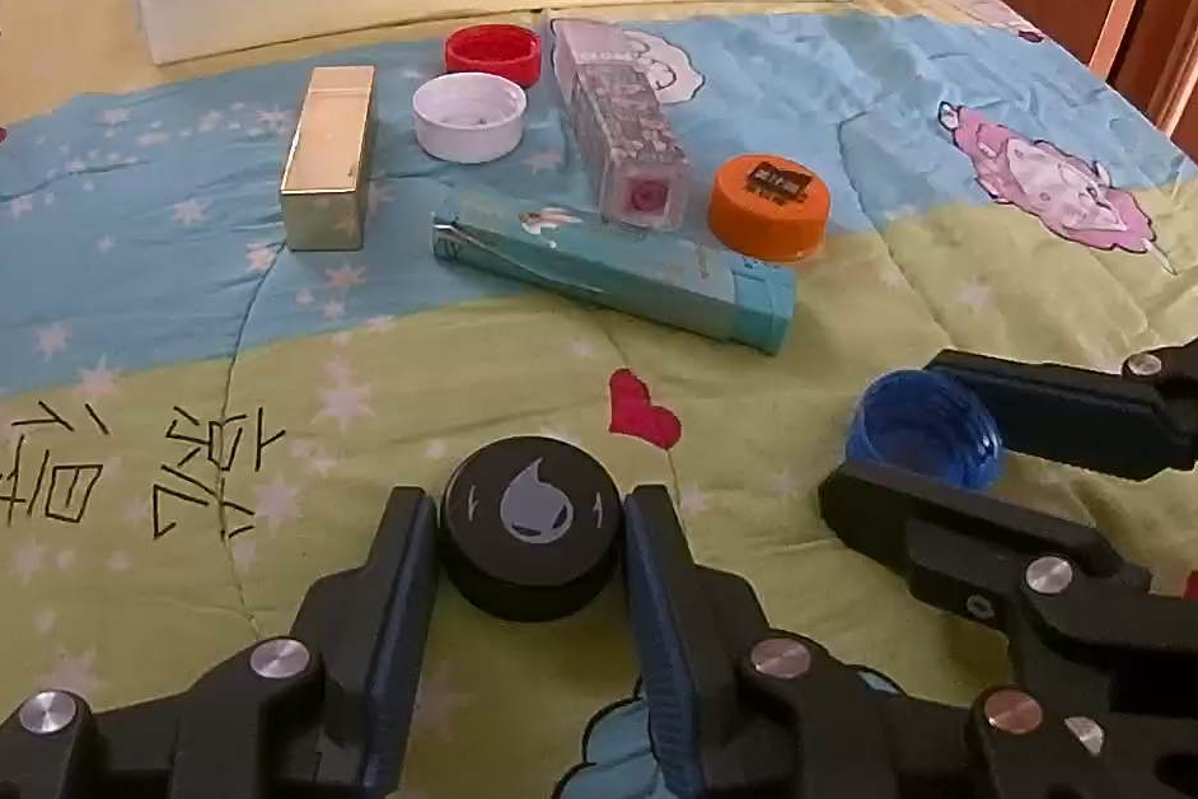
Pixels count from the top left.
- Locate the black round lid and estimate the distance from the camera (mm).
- [530, 546], 114 millimeters
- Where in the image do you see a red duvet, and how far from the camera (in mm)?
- Not in the image.
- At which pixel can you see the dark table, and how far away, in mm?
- Can't see any dark table.
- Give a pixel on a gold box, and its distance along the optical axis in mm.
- [327, 158], 175 millimeters
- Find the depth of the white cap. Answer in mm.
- 207 millimeters.
